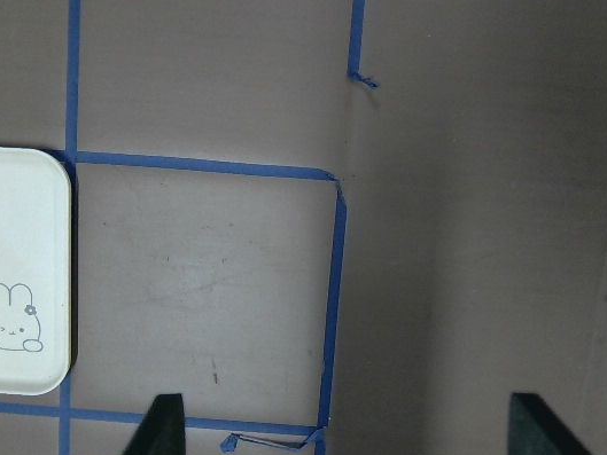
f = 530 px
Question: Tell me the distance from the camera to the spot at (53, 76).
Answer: 45.7 cm.

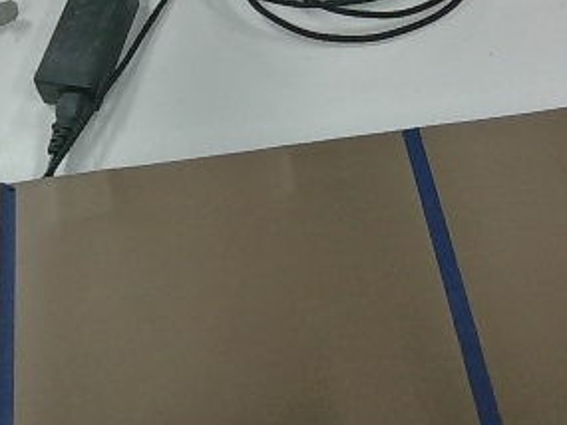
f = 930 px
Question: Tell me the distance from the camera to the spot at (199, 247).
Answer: 50.8 cm.

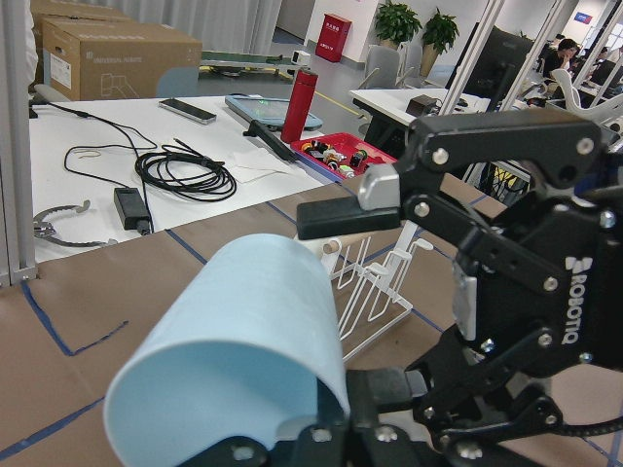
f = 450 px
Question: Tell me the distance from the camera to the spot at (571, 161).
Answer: 15.4 cm.

